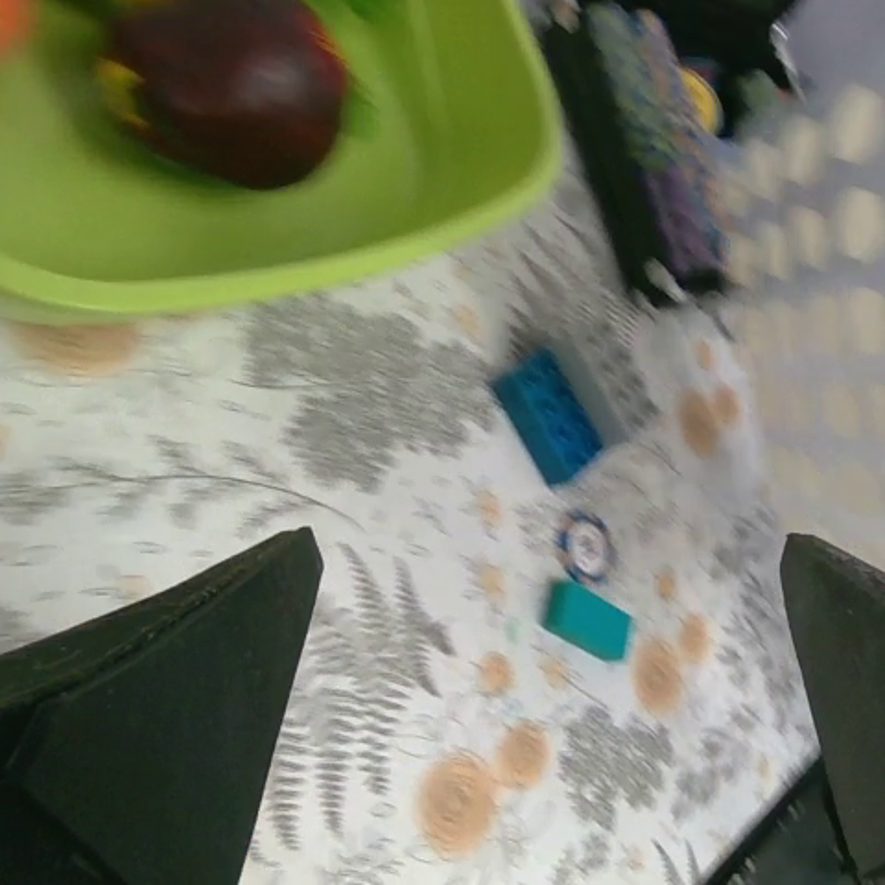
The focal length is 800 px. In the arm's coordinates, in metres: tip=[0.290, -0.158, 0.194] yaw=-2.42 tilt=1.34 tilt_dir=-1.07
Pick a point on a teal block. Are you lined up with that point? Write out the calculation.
Teal block: at (587, 618)
Where the gripper would land, going straight down: (194, 647)
Gap right in the picture ≈ 0.182 m
Gap up in the picture ≈ 0.031 m
Picture right, in the arm's axes = (cos(yaw), sin(yaw)) = (cos(-2.42), sin(-2.42)) = (-0.751, -0.661)
Picture up, in the arm's axes = (-sin(yaw), cos(yaw)) = (0.661, -0.751)
Move = gap right · picture right + gap up · picture up = 0.182 · (-0.751, -0.661) + 0.031 · (0.661, -0.751) = (-0.116, -0.144) m
New position = tip + move = (0.290, -0.158) + (-0.116, -0.144) = (0.174, -0.302) m
Distance to move = √((-0.116)² + (-0.144)²) = 0.185 m
Lined up (within 0.02 m)? 0.185 ≥ 0.02, so no
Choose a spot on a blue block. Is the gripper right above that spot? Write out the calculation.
Blue block: at (555, 410)
Where the gripper would land, going straight down: (194, 647)
Gap right in the picture ≈ 0.150 m
Gap up in the picture ≈ 0.131 m
Picture right, in the arm's axes = (cos(yaw), sin(yaw)) = (cos(-2.42), sin(-2.42)) = (-0.751, -0.661)
Picture up, in the arm's axes = (-sin(yaw), cos(yaw)) = (0.661, -0.751)
Move = gap right · picture right + gap up · picture up = 0.150 · (-0.751, -0.661) + 0.131 · (0.661, -0.751) = (-0.026, -0.198) m
New position = tip + move = (0.290, -0.158) + (-0.026, -0.198) = (0.264, -0.356) m
Distance to move = √((-0.026)² + (-0.198)²) = 0.200 m
Lined up (within 0.02 m)? 0.200 ≥ 0.02, so no
